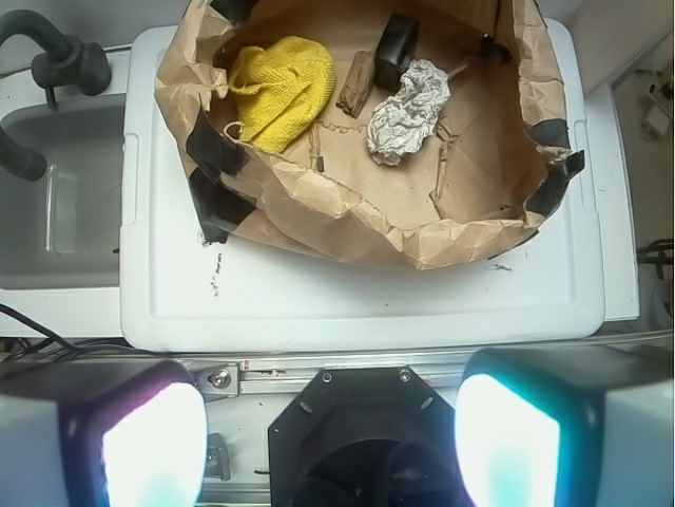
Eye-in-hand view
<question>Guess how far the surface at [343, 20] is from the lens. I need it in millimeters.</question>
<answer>277 mm</answer>
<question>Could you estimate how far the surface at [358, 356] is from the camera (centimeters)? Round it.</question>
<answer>28 cm</answer>
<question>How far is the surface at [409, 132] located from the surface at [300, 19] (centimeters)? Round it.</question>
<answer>13 cm</answer>
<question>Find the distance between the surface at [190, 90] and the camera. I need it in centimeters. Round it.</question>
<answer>20 cm</answer>
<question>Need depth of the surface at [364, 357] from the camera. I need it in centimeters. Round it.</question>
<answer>28 cm</answer>
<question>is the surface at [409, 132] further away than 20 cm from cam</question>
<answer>Yes</answer>
